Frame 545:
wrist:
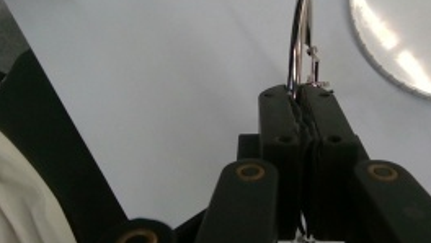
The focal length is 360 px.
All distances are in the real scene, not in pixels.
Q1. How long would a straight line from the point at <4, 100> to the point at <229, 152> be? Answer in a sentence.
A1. A string stretched from the point at <4, 100> to the point at <229, 152> would measure 33.9 centimetres.

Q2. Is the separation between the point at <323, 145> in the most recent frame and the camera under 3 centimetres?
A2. no

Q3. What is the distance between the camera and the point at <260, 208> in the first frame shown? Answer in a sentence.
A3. The estimated depth of the point at <260, 208> in the first frame shown from the camera is 6.2 centimetres.

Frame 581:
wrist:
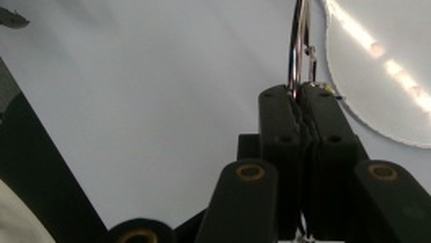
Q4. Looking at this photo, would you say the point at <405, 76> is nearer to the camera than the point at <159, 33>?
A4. yes

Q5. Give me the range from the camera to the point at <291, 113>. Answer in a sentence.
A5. The point at <291, 113> sits 9.7 centimetres from the camera.

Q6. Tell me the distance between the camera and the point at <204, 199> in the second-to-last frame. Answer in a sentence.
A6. In camera coordinates, the point at <204, 199> in the second-to-last frame has a depth of 30.9 centimetres.

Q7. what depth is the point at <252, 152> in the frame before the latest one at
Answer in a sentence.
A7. As far as I can tell, the point at <252, 152> in the frame before the latest one is 9.2 centimetres from the camera.

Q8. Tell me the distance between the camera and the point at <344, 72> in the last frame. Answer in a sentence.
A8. The point at <344, 72> in the last frame has a depth from the camera of 27.9 centimetres.

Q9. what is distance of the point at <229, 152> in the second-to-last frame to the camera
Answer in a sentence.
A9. Relative to the camera, the point at <229, 152> in the second-to-last frame sits at a depth of 30.1 centimetres.

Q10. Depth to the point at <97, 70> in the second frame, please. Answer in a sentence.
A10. The distance from the camera to the point at <97, 70> in the second frame is 37.0 centimetres.

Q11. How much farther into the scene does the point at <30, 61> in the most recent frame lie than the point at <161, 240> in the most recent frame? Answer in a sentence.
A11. From the camera, the point at <30, 61> in the most recent frame is more distant than the point at <161, 240> in the most recent frame by 33.9 centimetres.

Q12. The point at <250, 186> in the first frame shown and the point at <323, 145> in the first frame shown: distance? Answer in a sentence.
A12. The distance from the point at <250, 186> in the first frame shown to the point at <323, 145> in the first frame shown is 2.1 centimetres.

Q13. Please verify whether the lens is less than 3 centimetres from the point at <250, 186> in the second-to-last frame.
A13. no

